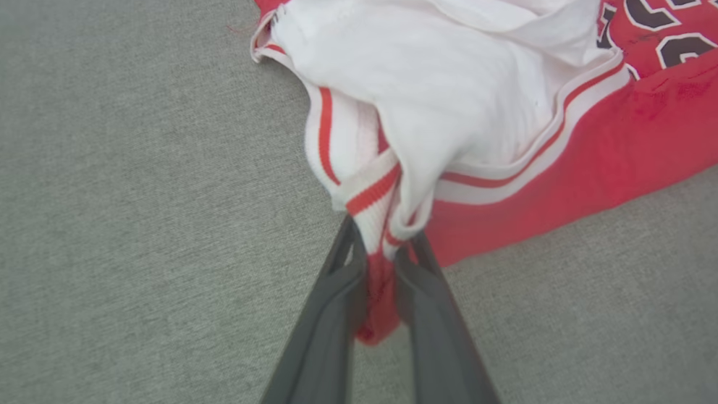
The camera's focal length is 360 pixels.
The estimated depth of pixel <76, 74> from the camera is 222 mm.
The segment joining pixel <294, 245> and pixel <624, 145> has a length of 166 mm.
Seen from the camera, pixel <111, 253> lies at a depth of 178 mm.
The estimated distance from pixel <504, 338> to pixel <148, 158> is 194 mm.
